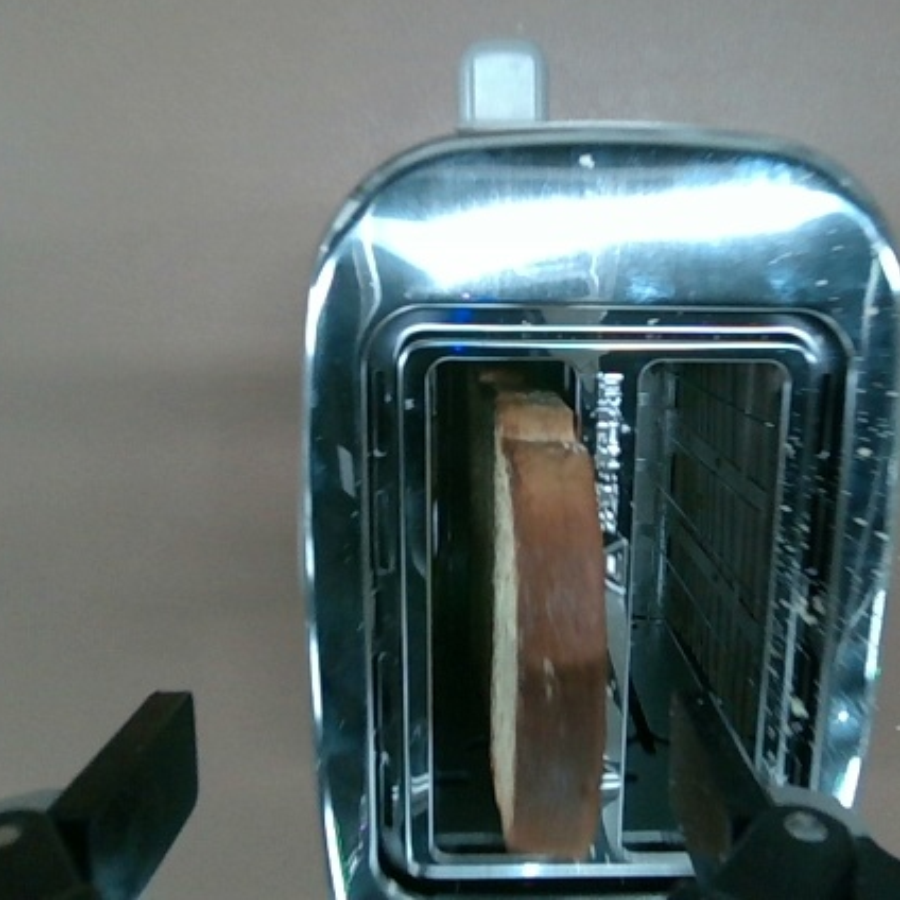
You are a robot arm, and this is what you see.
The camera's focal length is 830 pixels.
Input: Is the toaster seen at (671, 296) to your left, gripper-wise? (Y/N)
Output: N
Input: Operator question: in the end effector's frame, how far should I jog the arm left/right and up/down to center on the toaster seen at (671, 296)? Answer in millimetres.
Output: right by 54 millimetres, then up by 84 millimetres
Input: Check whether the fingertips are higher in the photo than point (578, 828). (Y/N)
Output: Y
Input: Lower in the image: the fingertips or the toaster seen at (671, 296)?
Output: the fingertips
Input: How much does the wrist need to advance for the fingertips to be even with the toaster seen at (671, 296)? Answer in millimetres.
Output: about 39 millimetres
